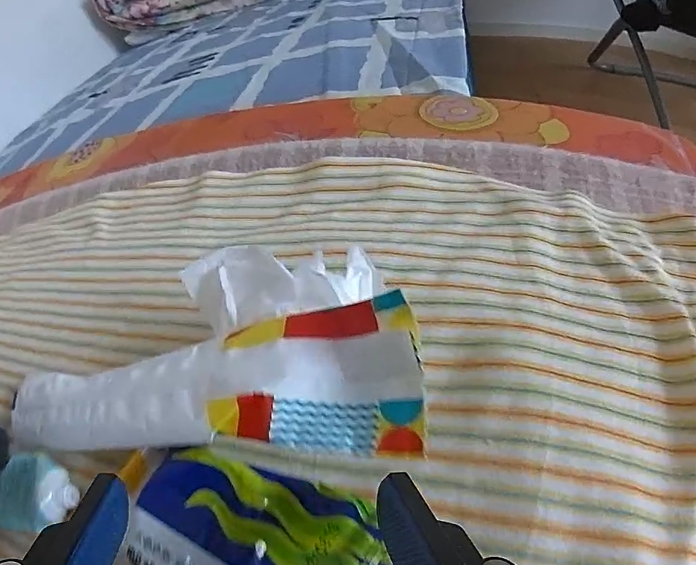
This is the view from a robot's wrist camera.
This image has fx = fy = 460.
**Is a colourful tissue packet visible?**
yes

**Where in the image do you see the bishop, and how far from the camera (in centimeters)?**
I can't see the bishop here.

